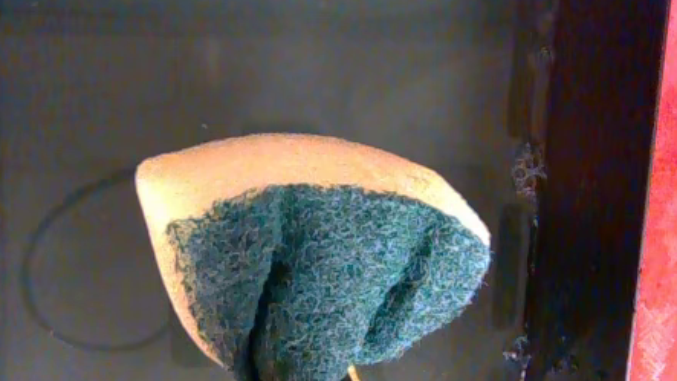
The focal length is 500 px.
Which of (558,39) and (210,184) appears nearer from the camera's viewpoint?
(210,184)

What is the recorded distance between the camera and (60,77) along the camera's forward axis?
131 mm

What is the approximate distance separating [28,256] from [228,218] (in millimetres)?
94

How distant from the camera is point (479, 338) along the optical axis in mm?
151

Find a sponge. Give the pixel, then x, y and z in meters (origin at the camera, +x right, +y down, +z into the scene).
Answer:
(315, 279), at (-0.004, 0.013, 0.075)

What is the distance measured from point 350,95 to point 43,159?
0.285ft

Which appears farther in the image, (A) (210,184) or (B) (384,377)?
(B) (384,377)

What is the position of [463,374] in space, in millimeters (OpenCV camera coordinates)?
(38, 56, 151)

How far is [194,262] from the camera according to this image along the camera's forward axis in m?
0.07

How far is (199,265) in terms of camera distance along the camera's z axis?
0.237ft

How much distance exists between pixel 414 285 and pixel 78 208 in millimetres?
100

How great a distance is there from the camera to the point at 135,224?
0.443 ft

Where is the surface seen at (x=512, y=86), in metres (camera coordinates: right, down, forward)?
(0.050, -0.030, 0.148)

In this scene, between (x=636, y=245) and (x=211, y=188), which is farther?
(x=636, y=245)

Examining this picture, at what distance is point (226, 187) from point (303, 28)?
79 millimetres

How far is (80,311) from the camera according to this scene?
13.4 cm

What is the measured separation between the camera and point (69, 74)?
0.431 ft

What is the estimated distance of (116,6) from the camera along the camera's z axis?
132mm
